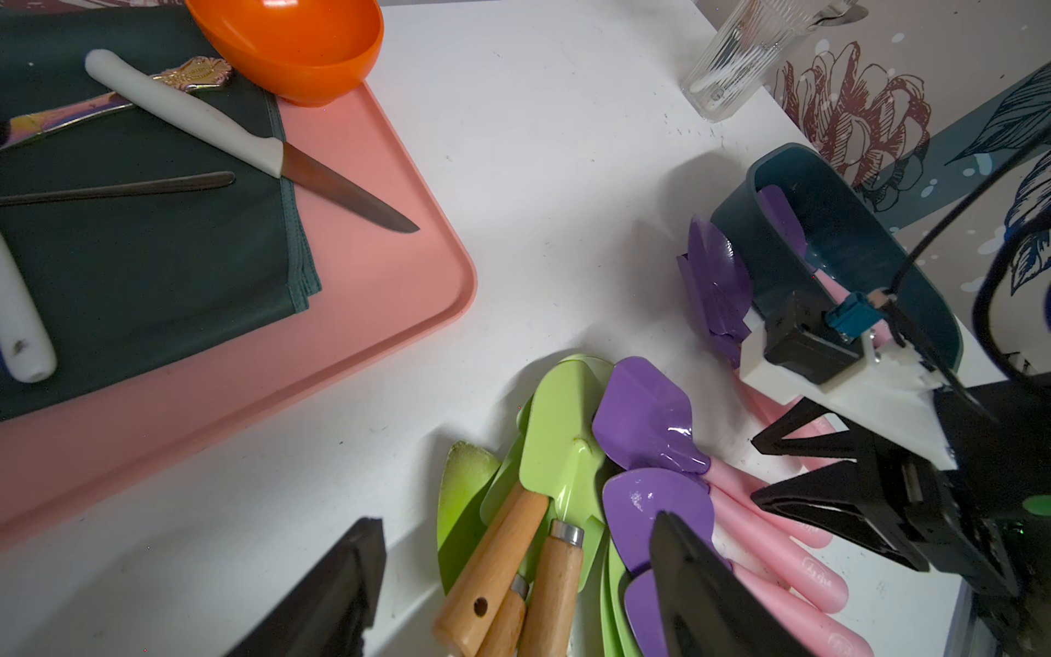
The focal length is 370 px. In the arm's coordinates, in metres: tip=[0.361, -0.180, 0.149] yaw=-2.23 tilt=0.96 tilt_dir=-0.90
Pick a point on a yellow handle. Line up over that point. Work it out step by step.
Yellow handle: at (483, 582)
Going straight down, the gripper lands at: (447, 522)
Gap right in the image ≈ 0.016 m
Gap up in the image ≈ -0.023 m
Image right, in the arm's axes = (cos(yaw), sin(yaw)) = (cos(-2.23), sin(-2.23)) = (-0.612, -0.790)
Image up, in the arm's axes = (-sin(yaw), cos(yaw)) = (0.790, -0.612)
Move = gap right × image right + gap up × image up = 0.016 × (-0.612, -0.790) + (-0.023) × (0.790, -0.612) = (-0.028, 0.001) m
Target = tip + move = (0.361, -0.180) + (-0.028, 0.001) = (0.333, -0.179) m
Distance to move = √((-0.028)² + 0.001²) = 0.028 m
Lined up before the move (within 0.02 m)? 0.028 ≥ 0.02, so no
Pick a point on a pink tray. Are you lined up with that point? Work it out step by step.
Pink tray: at (399, 283)
Going straight down, the gripper lands at: (447, 522)
Gap right in the image ≈ -0.042 m
Gap up in the image ≈ 0.136 m
Image right, in the arm's axes = (cos(yaw), sin(yaw)) = (cos(-2.23), sin(-2.23)) = (-0.612, -0.790)
Image up, in the arm's axes = (-sin(yaw), cos(yaw)) = (0.790, -0.612)
Move = gap right × image right + gap up × image up = -0.042 × (-0.612, -0.790) + 0.136 × (0.790, -0.612) = (0.133, -0.050) m
Target = tip + move = (0.361, -0.180) + (0.133, -0.050) = (0.494, -0.230) m
Distance to move = √(0.133² + (-0.050)²) = 0.142 m
Lined up (within 0.02 m)? 0.142 ≥ 0.02, so no
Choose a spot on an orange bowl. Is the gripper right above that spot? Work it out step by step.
Orange bowl: at (301, 46)
Going straight down, the gripper lands at: (447, 522)
Gap right in the image ≈ -0.134 m
Gap up in the image ≈ 0.294 m
Image right, in the arm's axes = (cos(yaw), sin(yaw)) = (cos(-2.23), sin(-2.23)) = (-0.612, -0.790)
Image up, in the arm's axes = (-sin(yaw), cos(yaw)) = (0.790, -0.612)
Move = gap right × image right + gap up × image up = -0.134 × (-0.612, -0.790) + 0.294 × (0.790, -0.612) = (0.314, -0.074) m
Target = tip + move = (0.361, -0.180) + (0.314, -0.074) = (0.675, -0.254) m
Distance to move = √(0.314² + (-0.074)²) = 0.323 m
Lined up (within 0.02 m)? 0.323 ≥ 0.02, so no
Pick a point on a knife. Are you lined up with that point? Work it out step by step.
Knife: at (188, 113)
Going straight down, the gripper lands at: (447, 522)
Gap right in the image ≈ -0.179 m
Gap up in the image ≈ 0.211 m
Image right, in the arm's axes = (cos(yaw), sin(yaw)) = (cos(-2.23), sin(-2.23)) = (-0.612, -0.790)
Image up, in the arm's axes = (-sin(yaw), cos(yaw)) = (0.790, -0.612)
Move = gap right × image right + gap up × image up = -0.179 × (-0.612, -0.790) + 0.211 × (0.790, -0.612) = (0.276, 0.012) m
Target = tip + move = (0.361, -0.180) + (0.276, 0.012) = (0.637, -0.168) m
Distance to move = √(0.276² + 0.012²) = 0.276 m
Lined up (within 0.02 m)? 0.276 ≥ 0.02, so no
